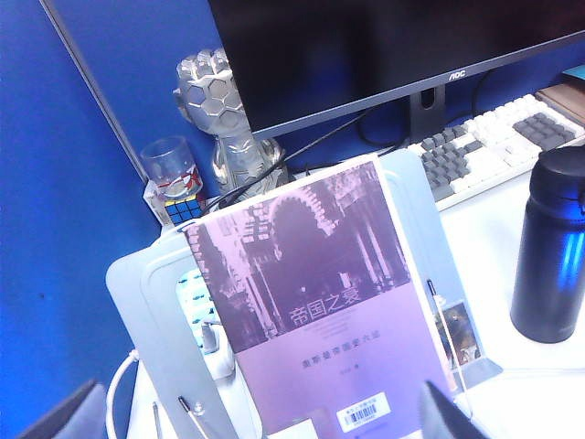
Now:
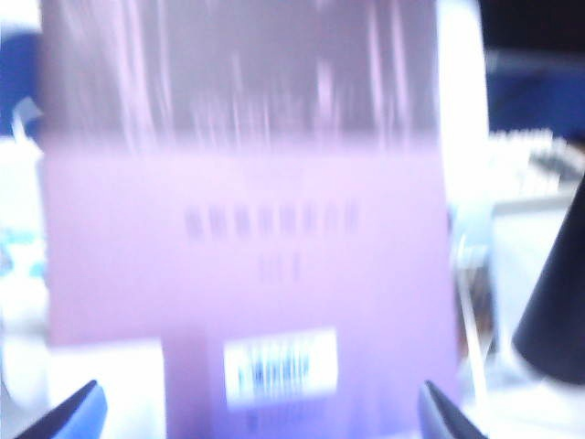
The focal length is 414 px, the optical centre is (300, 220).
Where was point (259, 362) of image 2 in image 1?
[352, 412]
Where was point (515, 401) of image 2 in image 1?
[512, 362]
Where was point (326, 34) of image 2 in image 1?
[340, 259]
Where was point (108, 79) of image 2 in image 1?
[254, 320]
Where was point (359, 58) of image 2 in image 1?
[359, 263]
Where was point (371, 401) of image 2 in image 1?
[409, 413]
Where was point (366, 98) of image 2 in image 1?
[368, 279]
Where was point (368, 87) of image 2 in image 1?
[367, 274]
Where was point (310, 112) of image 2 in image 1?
[343, 297]
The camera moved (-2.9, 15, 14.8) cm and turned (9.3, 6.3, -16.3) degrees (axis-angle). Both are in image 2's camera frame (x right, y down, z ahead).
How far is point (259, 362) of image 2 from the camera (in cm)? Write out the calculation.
In image 1: (352, 412)
Lens distortion: small
With the camera's turn undone = (352, 412) rotated by (-9.3, -6.3, 16.3) degrees = (238, 501)
Disparity in y = 501 - 362 = 139 px
Pixels from centre = 501 - 220 = 281 px
Depth = (focal length * move down - pixels from centre * move ahead) / disparity = (414 * 15 - 281 * 14.8) / 139 = (6210 - 4158.8) / 139 = 2051.2 / 139 = 14.8 cm
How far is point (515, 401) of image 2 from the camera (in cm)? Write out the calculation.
In image 1: (512, 362)
Lens distortion: small
With the camera's turn undone = (512, 362) rotated by (-9.3, -6.3, 16.3) degrees = (414, 484)
Disparity in x = 414 - 515 = -101 px
Pixels from centre = 414 - 300 = 114 px
Depth = (focal length * move right - pixels from centre * move ahead) / disparity = (414 * (-2.9) - 114 * 14.8) / (-101) = (-1200.6 - 1687.2) / (-101) = -2887.8 / (-101) = 28.6 cm
